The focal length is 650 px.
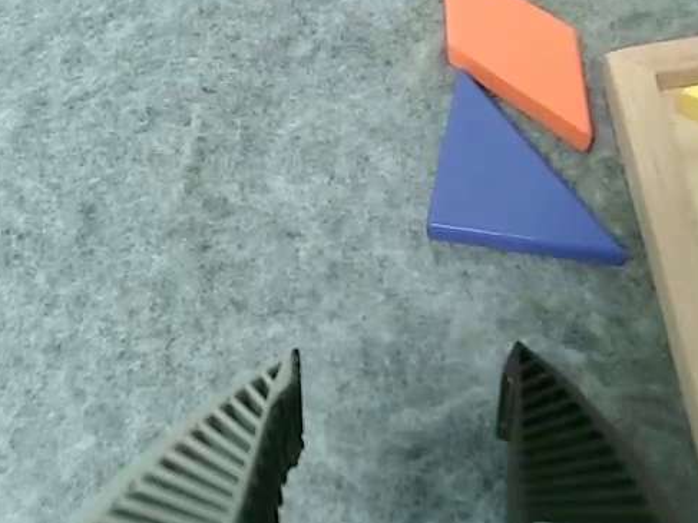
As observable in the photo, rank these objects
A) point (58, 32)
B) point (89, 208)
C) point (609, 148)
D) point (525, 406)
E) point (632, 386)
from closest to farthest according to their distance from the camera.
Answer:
1. point (525, 406)
2. point (632, 386)
3. point (609, 148)
4. point (89, 208)
5. point (58, 32)

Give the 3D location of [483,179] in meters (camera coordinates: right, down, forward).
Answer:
(0.034, -0.021, 0.164)

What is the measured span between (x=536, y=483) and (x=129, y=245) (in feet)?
0.449

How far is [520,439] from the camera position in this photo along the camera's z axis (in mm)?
100

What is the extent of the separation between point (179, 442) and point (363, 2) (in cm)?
15.1

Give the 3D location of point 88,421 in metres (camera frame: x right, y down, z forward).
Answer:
(-0.069, 0.042, 0.173)

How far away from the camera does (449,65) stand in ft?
0.618

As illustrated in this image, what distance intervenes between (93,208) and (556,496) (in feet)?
0.512

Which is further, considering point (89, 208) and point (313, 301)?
point (89, 208)

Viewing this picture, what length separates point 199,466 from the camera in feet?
0.315

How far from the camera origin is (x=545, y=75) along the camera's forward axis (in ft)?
0.554

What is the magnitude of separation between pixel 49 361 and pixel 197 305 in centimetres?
4.4

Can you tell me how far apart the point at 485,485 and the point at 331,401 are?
0.041 metres

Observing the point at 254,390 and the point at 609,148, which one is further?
the point at 609,148

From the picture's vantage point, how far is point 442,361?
0.160 meters

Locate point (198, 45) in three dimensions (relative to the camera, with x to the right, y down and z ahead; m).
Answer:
(-0.047, -0.068, 0.207)

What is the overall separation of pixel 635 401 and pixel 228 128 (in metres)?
0.133

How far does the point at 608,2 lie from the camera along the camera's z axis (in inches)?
7.33

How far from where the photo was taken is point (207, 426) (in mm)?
105

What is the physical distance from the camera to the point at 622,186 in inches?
6.49

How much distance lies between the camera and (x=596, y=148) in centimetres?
17.0

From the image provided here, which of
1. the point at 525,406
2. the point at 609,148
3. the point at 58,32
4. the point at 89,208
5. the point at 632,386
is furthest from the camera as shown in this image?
the point at 58,32
